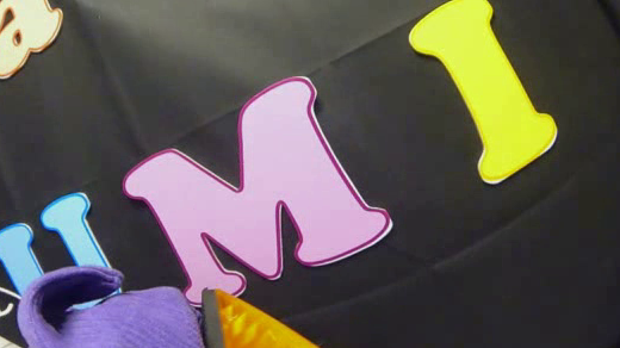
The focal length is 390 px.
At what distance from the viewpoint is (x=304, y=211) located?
0.510m

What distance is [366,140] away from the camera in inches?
19.96

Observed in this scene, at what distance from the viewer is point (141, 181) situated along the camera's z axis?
1.725 ft

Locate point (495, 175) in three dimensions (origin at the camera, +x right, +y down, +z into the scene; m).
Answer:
(0.267, 0.014, 0.498)

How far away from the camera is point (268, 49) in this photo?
52.0 centimetres

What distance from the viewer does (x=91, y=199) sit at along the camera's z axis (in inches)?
21.29

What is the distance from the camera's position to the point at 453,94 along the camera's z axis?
0.498 metres

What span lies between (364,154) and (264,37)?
0.237m

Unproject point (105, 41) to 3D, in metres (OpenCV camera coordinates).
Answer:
(-0.335, -0.252, 0.535)

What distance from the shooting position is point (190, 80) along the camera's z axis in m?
0.527

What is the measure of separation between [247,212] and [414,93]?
0.952ft

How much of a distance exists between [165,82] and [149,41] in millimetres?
88

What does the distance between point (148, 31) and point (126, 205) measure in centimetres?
32.2

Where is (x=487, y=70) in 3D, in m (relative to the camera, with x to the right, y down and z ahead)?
(0.266, -0.146, 0.491)

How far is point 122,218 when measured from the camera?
0.538 metres

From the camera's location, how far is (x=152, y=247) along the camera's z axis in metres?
0.536

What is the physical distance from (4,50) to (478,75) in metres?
0.870

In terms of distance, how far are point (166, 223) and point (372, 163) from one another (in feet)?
0.998
